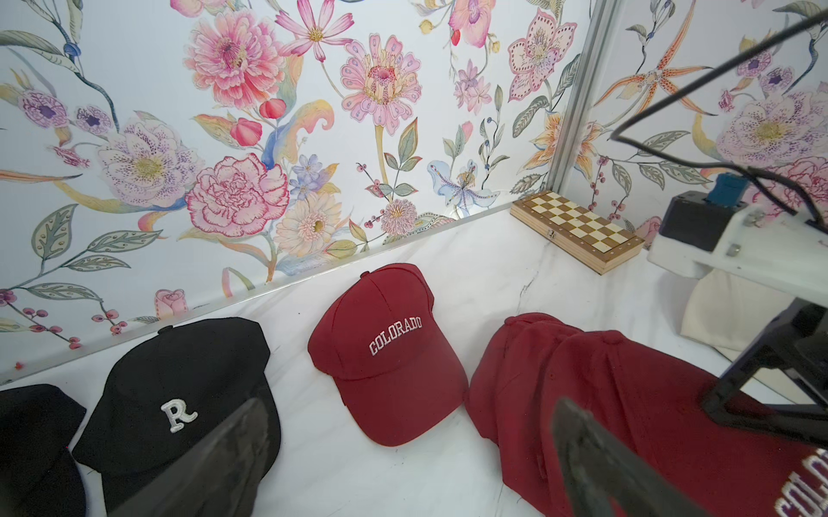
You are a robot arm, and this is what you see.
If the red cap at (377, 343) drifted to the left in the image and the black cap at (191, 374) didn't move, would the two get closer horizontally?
yes
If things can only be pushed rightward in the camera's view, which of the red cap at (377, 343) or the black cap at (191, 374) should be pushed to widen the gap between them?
the red cap
